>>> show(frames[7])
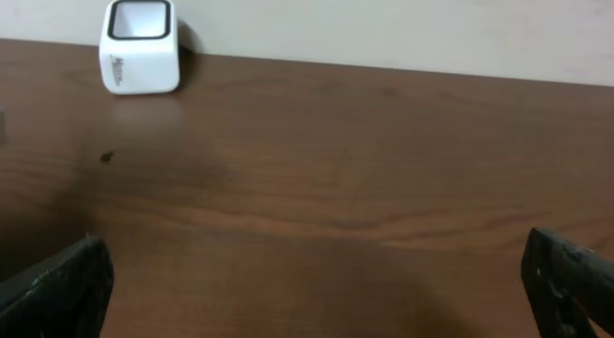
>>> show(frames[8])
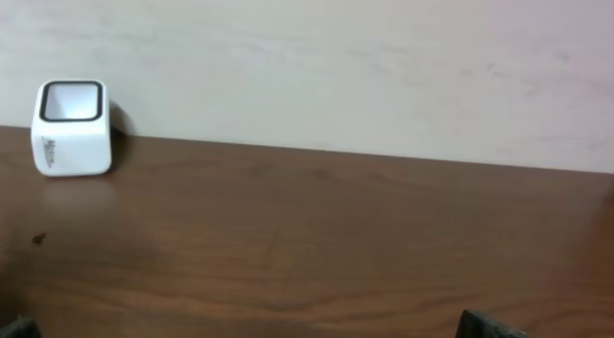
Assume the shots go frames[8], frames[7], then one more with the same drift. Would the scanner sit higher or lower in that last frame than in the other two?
higher

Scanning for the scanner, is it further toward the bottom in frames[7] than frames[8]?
no

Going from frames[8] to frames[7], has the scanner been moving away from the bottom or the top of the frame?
the bottom

